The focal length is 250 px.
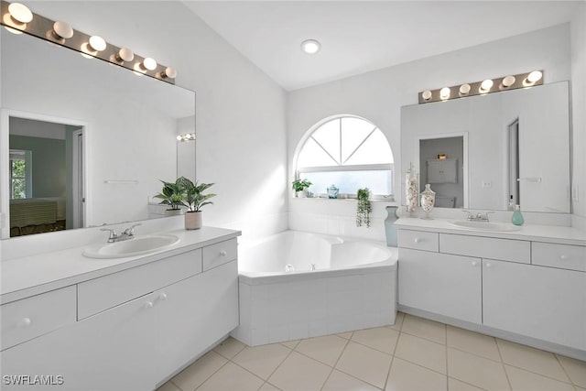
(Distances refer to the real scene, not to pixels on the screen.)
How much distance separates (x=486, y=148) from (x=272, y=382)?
2558 millimetres

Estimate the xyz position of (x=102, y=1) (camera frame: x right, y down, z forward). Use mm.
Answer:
(-1259, -1281, 1678)

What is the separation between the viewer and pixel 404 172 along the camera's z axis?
2686 mm

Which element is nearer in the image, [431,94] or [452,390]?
[452,390]

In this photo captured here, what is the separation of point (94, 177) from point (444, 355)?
260 centimetres

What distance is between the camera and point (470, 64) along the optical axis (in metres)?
2.37

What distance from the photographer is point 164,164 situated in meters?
2.04

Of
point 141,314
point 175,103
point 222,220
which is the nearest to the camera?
point 141,314

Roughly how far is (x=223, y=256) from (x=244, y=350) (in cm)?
69

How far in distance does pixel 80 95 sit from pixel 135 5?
2.82 feet

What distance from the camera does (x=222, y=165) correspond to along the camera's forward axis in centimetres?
253

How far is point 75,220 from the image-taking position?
1.55m

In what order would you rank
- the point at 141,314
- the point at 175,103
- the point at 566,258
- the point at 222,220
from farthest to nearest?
the point at 222,220, the point at 175,103, the point at 566,258, the point at 141,314

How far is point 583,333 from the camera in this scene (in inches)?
63.4

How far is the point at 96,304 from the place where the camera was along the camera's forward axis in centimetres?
112

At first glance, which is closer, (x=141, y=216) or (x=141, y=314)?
(x=141, y=314)

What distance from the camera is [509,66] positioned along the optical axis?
7.29ft

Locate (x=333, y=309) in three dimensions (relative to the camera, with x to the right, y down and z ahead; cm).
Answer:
(32, 89, 198)

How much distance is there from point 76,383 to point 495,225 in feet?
9.61

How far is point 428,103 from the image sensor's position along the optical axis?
8.35 ft

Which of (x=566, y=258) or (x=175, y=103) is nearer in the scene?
(x=566, y=258)

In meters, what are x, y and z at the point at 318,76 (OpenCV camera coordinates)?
(0.30, -1.42, 3.04)

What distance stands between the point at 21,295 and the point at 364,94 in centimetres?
308
